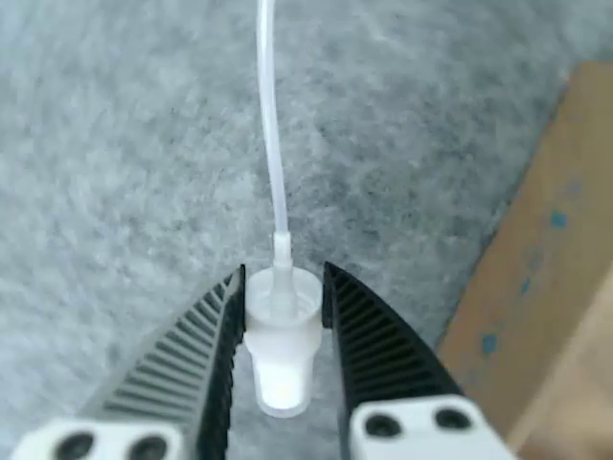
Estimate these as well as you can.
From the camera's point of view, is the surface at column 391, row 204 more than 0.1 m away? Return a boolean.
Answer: True
